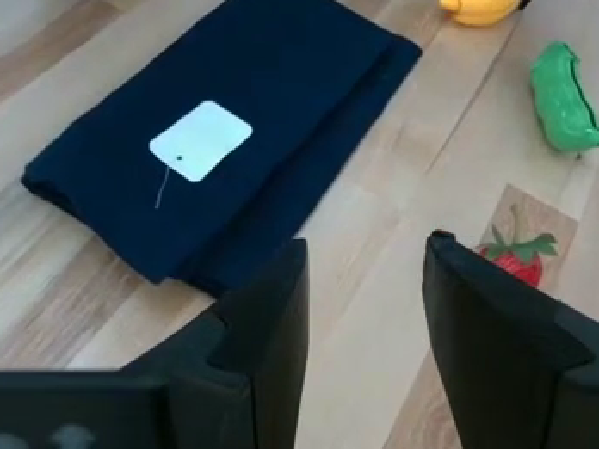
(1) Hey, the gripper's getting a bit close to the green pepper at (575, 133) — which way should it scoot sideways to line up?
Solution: right
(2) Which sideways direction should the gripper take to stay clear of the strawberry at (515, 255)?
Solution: left
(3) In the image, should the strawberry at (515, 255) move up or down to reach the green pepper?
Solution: up
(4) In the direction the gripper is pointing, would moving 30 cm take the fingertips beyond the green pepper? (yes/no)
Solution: yes
